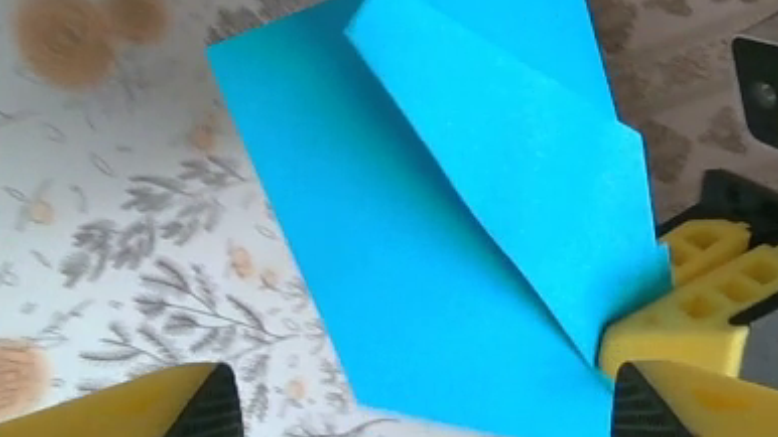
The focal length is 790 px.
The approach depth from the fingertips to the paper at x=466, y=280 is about three inches.
